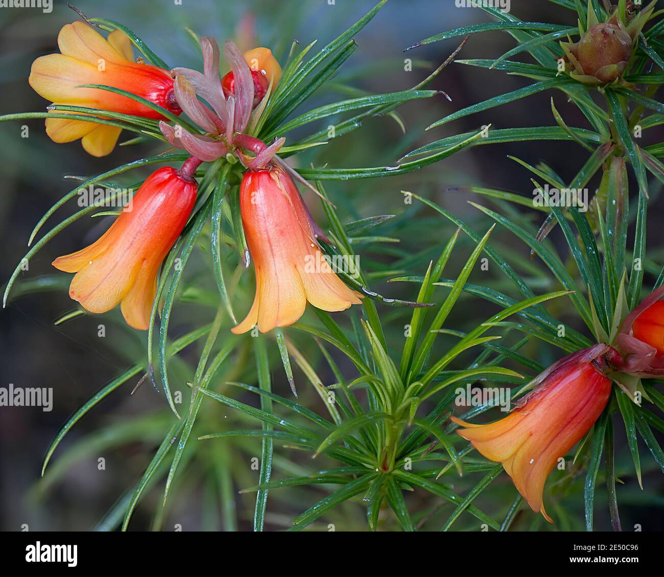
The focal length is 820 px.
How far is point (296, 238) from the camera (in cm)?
14.7
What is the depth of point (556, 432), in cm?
14.9
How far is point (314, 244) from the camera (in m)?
0.150
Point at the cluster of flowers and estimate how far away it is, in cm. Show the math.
Position in the image: (178, 189)
Edge pixels: (66, 24), (294, 320)
Size in the image = √((294 - 66)² + (320 - 24)²) = 374 px
Actual size ≈ 6.7 cm
Distance from the camera = focal length · actual size / size in the image = 820 · 6.7 / 374 = 14.7 cm
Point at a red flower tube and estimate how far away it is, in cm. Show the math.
Position in the image: (547, 421)
Edge pixels: (504, 469), (612, 348)
Size in the image = √((612 - 504)² + (469 - 348)²) = 162 px
Actual size ≈ 2.9 cm
Distance from the camera = focal length · actual size / size in the image = 820 · 2.9 / 162 = 14.7 cm
